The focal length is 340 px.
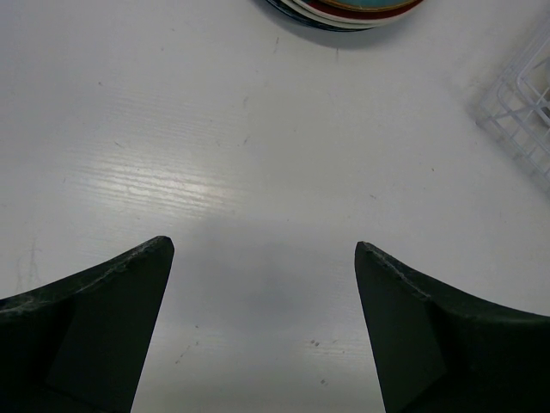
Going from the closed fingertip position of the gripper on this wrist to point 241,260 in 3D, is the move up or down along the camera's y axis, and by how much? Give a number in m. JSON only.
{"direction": "down", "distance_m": 0.031}

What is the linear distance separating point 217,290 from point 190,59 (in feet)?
0.717

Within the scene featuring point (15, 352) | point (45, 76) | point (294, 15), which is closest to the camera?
point (15, 352)

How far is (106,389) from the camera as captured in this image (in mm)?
96

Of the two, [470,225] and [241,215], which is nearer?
[241,215]

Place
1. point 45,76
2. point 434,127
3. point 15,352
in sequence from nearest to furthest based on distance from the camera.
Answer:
point 15,352 < point 45,76 < point 434,127

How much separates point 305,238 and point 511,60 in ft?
1.055

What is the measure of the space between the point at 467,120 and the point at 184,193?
318mm

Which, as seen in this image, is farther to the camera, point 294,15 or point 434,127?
point 434,127

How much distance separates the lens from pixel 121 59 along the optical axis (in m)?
0.304

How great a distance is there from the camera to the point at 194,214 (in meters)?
0.315

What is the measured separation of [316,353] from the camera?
13.22 inches

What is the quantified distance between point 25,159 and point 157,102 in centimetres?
12.2

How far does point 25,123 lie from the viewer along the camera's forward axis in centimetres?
28.8

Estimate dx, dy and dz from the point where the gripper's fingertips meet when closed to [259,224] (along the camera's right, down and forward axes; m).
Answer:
(-0.009, -0.002, 0.177)

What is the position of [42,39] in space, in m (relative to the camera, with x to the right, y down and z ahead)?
(-0.203, -0.149, 0.292)

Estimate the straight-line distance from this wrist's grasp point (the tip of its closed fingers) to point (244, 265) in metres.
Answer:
0.179

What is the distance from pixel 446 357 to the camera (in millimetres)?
69

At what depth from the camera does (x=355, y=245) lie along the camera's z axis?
0.345 metres

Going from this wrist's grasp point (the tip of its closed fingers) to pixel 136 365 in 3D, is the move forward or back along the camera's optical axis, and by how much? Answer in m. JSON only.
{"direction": "back", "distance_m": 0.033}

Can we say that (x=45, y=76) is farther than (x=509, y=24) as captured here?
No

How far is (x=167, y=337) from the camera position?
308 mm

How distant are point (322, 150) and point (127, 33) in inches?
8.35

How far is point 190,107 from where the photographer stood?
0.316 m

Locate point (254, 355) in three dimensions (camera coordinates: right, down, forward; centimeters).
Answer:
(-1.9, 14.0, 32.3)

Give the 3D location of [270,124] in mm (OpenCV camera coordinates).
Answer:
(-5, -83, 330)

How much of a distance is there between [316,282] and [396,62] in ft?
0.812
